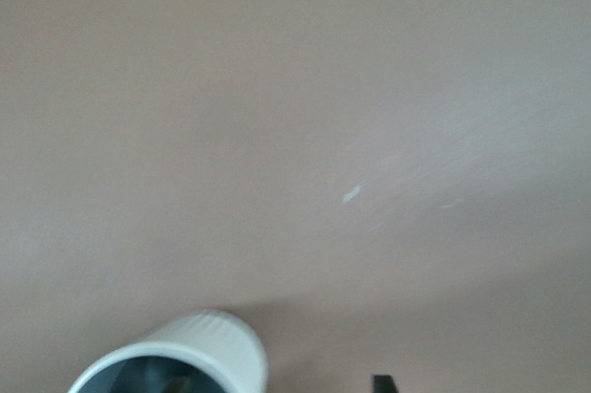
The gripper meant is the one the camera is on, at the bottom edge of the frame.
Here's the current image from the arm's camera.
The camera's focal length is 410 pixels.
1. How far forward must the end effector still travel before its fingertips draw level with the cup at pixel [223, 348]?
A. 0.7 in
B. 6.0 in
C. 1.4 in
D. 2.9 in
C. 1.4 in
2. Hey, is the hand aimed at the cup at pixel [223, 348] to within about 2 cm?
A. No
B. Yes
A. No
